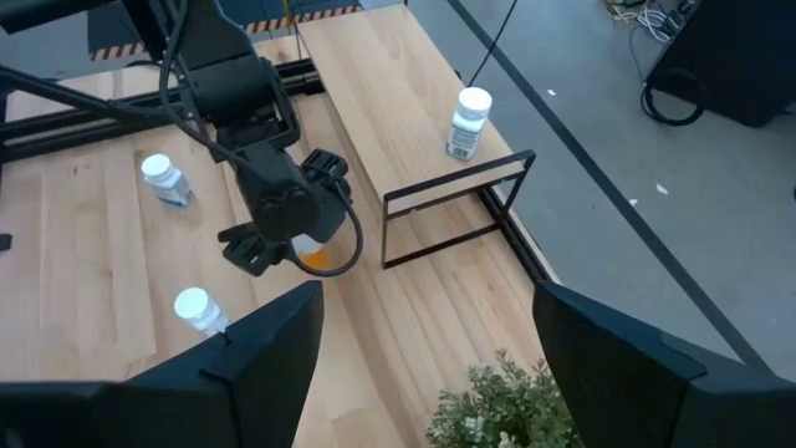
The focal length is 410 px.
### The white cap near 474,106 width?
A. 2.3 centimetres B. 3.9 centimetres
B. 3.9 centimetres

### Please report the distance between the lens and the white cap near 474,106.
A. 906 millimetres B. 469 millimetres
B. 469 millimetres

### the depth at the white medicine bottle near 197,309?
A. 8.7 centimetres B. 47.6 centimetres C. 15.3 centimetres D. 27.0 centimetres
B. 47.6 centimetres

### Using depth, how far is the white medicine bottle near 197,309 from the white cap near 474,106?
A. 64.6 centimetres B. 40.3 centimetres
B. 40.3 centimetres

